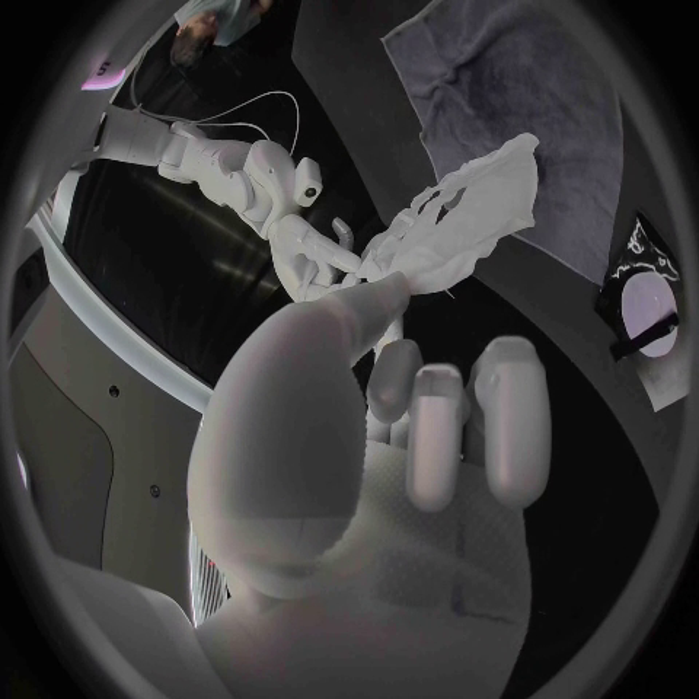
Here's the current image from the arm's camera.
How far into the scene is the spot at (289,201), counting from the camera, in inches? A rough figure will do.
The spot at (289,201) has a depth from the camera of 10 in.
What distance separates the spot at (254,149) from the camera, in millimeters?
Measured from the camera, the spot at (254,149) is 214 mm away.
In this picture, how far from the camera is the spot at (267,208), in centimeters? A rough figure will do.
From the viewpoint of this photo, the spot at (267,208) is 26 cm away.
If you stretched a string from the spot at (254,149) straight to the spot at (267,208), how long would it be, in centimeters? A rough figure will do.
In the real scene, the spot at (254,149) and the spot at (267,208) are separated by 8 cm, point to point.
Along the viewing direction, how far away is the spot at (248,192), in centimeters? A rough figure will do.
In this image, the depth of the spot at (248,192) is roughly 23 cm.
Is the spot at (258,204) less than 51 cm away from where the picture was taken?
Yep
